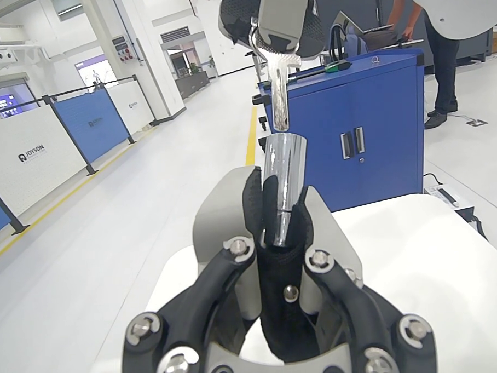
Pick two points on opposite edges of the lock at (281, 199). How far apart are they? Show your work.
Physical size ≈ 5.1 cm
Endpoints: (278, 243), (286, 132)
Size in the image = √((286 − 278)² + (243 − 132)²) = 111 px
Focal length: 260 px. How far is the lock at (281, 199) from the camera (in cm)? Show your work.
Distance = focal length × physical size ÷ size in the image = 260 × 5.1 ÷ 111 = 11.9 cm
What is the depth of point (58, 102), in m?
3.461
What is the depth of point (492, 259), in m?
0.379
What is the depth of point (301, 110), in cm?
100.7
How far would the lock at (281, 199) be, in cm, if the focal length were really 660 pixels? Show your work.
Distance = focal length × physical size ÷ size in the image = 660 × 5.1 ÷ 111 = 30.3 cm
